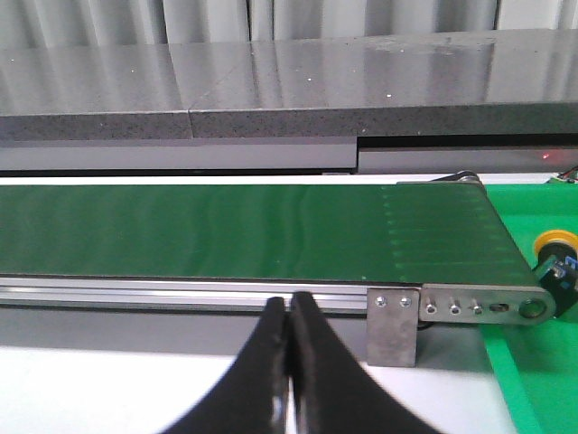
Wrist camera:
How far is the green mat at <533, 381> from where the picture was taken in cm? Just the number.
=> 28.9
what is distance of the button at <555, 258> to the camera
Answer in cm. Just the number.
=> 33.9
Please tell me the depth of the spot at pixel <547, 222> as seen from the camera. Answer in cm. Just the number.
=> 45.2
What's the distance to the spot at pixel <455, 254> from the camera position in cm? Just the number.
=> 30.8
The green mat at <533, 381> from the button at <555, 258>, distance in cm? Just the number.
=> 9.9
